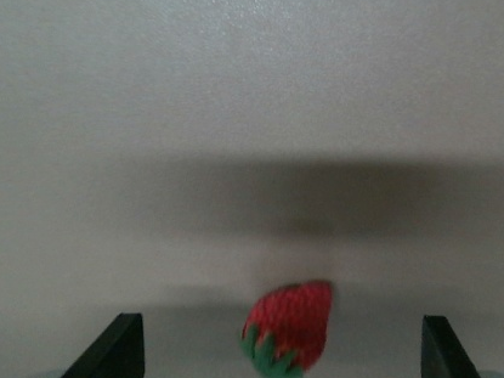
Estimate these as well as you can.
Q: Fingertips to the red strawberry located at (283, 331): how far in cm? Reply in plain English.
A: It measures 0.6 cm.
